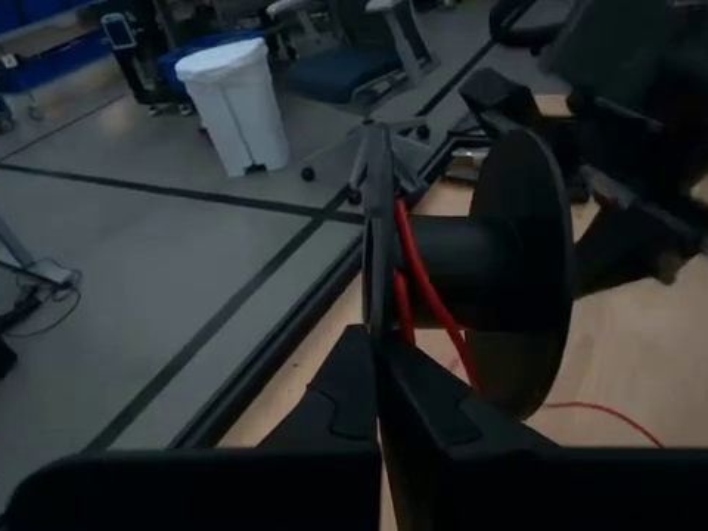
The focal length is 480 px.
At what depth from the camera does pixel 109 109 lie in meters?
4.287

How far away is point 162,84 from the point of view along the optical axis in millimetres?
3569

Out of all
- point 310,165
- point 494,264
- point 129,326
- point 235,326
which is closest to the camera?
point 494,264

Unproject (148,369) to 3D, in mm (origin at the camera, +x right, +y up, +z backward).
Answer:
(-680, -343, -1543)

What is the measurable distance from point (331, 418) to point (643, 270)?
19.9 centimetres

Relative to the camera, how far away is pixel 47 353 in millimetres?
1725

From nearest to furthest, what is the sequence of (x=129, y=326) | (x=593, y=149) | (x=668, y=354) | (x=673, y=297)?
(x=593, y=149)
(x=668, y=354)
(x=673, y=297)
(x=129, y=326)

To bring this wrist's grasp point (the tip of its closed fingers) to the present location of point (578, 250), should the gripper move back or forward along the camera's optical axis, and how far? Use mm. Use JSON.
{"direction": "forward", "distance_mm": 109}

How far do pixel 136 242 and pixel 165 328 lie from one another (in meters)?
0.739

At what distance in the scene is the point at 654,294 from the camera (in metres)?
0.368

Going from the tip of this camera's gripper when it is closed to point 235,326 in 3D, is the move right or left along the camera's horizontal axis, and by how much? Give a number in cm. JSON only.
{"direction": "left", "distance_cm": 41.1}

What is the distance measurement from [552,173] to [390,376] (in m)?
0.062

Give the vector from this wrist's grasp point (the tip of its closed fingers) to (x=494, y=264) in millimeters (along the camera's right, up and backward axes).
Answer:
(29, 20, -13)

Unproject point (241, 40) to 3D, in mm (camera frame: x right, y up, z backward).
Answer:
(-613, 1217, -2561)

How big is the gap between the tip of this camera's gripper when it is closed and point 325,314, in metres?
0.324

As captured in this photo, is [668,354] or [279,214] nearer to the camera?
[668,354]

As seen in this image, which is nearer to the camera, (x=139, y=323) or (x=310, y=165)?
(x=139, y=323)

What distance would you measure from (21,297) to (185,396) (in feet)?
3.828

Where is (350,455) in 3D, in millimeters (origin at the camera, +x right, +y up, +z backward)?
(0, -14, -36)

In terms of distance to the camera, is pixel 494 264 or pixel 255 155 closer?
pixel 494 264

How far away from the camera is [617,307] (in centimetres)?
36.6

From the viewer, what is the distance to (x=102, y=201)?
2.739 metres

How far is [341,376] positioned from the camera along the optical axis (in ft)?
0.258

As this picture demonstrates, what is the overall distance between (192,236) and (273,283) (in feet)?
2.112

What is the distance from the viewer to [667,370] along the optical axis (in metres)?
0.317

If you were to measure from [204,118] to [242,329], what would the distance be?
128.9cm

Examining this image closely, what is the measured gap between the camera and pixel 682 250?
196 millimetres
